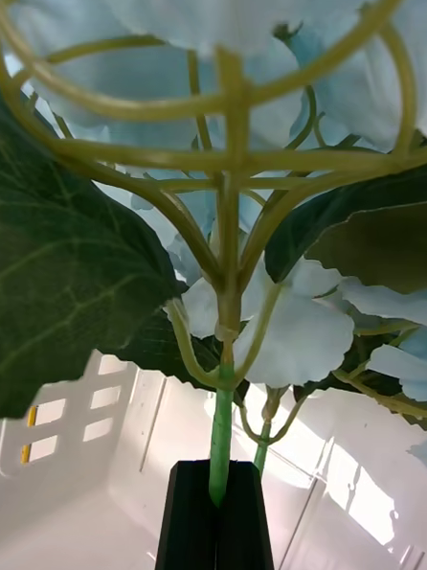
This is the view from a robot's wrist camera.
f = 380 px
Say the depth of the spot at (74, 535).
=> 24.7 cm.
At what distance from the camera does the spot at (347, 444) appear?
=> 18.2 cm.
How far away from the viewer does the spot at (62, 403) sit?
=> 22.8 cm.
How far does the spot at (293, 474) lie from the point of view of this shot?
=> 19.8 cm.
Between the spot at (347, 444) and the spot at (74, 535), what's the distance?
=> 19.1 cm.
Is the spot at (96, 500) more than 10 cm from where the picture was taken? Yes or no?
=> Yes.
